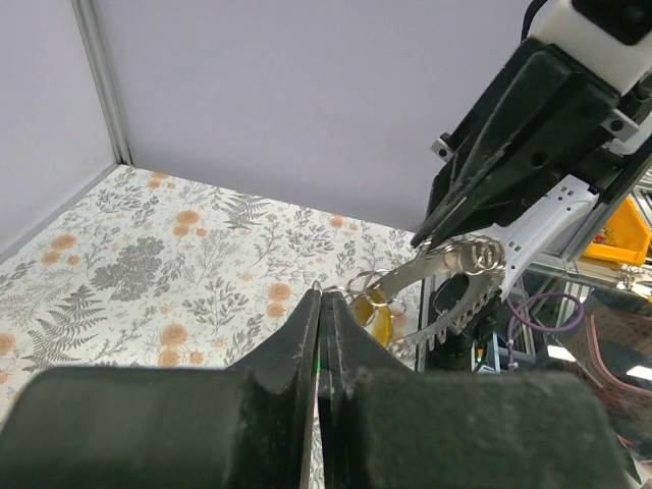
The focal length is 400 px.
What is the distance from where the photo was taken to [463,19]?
0.616 meters

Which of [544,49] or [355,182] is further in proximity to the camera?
[355,182]

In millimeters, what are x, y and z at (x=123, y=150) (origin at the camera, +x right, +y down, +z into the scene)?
(-479, -233, 919)

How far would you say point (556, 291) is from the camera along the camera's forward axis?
77.9cm

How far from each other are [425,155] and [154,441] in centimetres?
80.4

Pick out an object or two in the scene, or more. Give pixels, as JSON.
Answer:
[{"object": "keyring", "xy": [464, 267]}, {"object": "yellow key", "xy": [379, 324]}]

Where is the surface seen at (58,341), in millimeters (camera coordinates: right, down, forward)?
(-392, 134, 568)

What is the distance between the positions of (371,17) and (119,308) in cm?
62.0

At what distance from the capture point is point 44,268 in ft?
2.172

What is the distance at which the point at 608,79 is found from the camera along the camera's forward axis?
207 mm

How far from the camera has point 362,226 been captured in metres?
0.839

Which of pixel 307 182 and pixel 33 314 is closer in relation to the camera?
pixel 33 314

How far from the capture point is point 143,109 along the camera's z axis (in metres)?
0.854

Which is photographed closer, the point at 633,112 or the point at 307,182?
the point at 633,112

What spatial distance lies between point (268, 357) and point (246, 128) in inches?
32.00

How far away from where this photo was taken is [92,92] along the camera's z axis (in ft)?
2.655

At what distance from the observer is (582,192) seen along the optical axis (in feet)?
1.636

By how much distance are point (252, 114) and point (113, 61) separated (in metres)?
0.300
